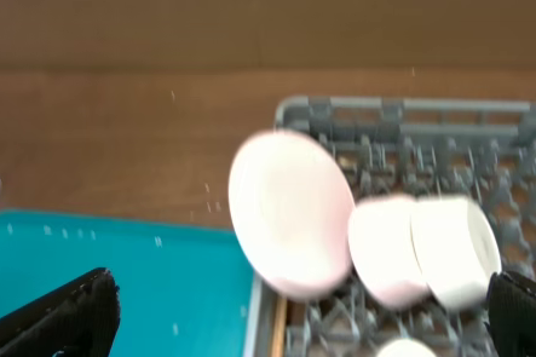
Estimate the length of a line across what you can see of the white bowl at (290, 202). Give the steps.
True span ≈ 17.2 cm
Edge pixels: (291, 132), (291, 298)
Apparent span = 298 - 132 = 166 px
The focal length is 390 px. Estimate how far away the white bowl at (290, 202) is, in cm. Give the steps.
Distance = focal length × true span / apparent span = 390 × 17.2 / 166 = 40.4 cm
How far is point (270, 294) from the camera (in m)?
0.42
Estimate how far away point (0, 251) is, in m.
0.52
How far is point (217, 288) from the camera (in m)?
0.48
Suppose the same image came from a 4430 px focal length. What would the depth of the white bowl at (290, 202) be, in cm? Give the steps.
Distance = focal length × true span / apparent span = 4430 × 17.2 / 166 = 459.0 cm
